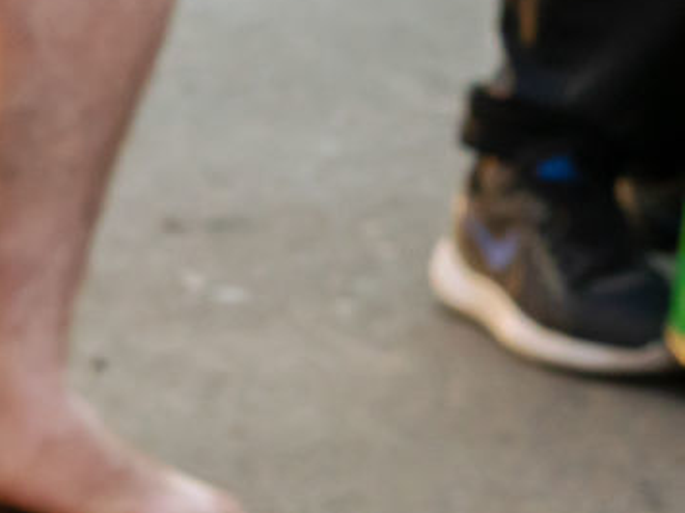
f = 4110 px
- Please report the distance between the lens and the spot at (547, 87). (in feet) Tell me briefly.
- That's 7.4 feet.
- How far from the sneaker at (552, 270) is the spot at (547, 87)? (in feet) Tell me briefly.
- That's roughly 0.4 feet.
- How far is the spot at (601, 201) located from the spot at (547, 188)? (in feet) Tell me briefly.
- Roughly 0.1 feet.
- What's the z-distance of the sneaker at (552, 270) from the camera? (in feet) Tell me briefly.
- Looks like 7.2 feet.
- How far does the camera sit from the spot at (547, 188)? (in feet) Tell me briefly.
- The depth is 7.4 feet.
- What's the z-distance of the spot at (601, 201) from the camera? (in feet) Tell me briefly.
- Depth: 7.4 feet.
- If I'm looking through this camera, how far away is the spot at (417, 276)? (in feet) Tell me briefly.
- 7.5 feet, roughly.
